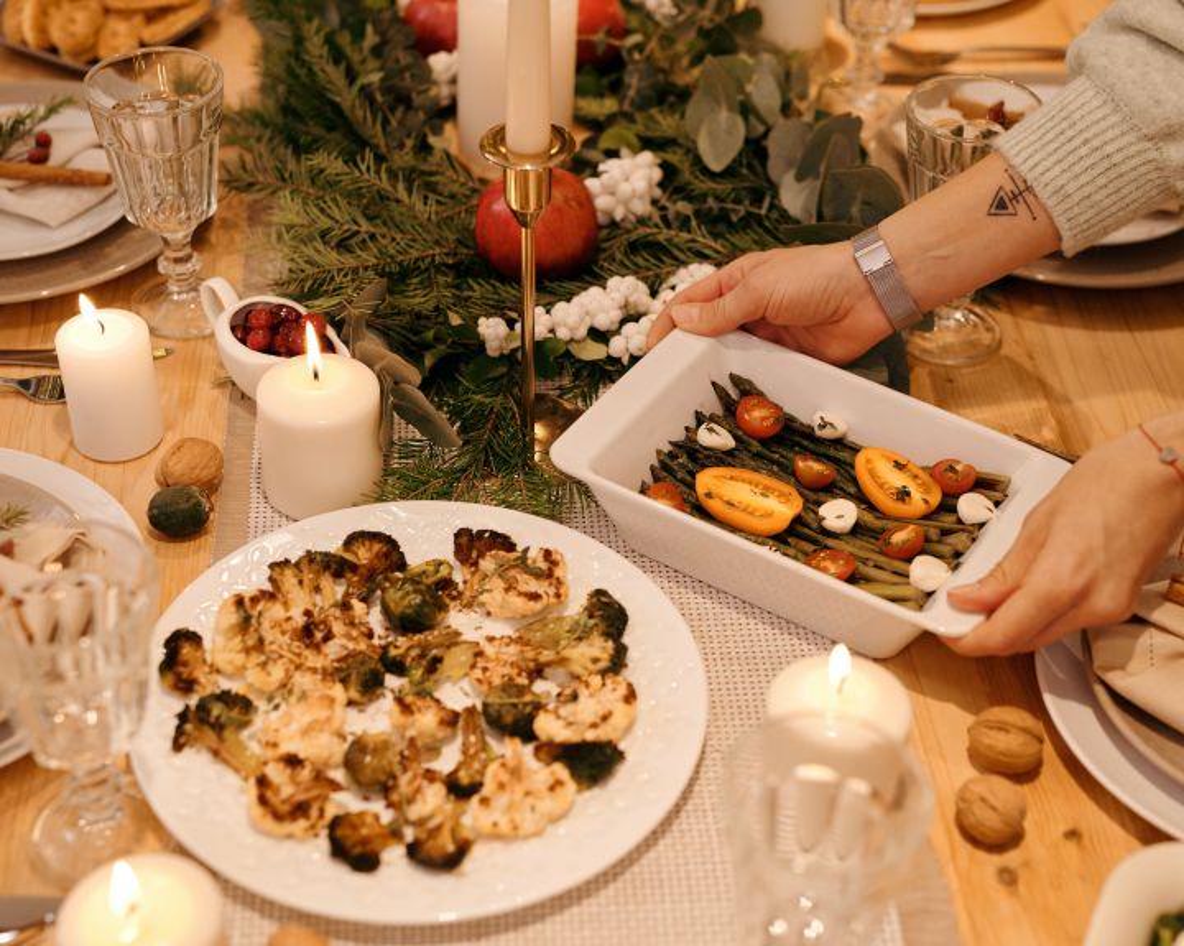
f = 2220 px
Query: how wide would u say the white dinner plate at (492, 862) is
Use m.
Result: Roughly 0.276 m.
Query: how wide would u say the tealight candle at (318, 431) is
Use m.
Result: Roughly 0.067 m.
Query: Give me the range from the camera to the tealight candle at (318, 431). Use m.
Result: The depth is 1.209 m.
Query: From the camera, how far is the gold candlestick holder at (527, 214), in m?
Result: Roughly 1.170 m.
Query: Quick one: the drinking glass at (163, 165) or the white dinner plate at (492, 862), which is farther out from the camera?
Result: It would be the drinking glass.
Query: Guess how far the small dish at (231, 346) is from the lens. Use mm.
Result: I'd say 1294 mm.
